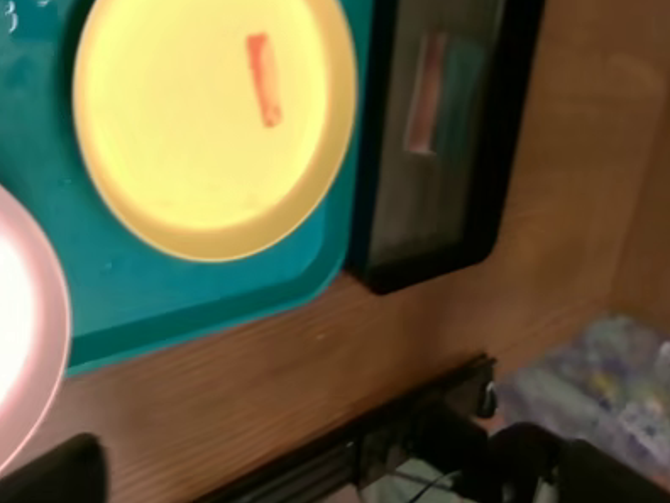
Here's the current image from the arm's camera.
From the lens, the spot at pixel (176, 256) is about 320 millimetres away.
The straight-line distance between the spot at pixel (176, 256) and the spot at pixel (66, 471) is 247 millimetres.
The distance between the lens and the spot at pixel (178, 226) is 330 millimetres.
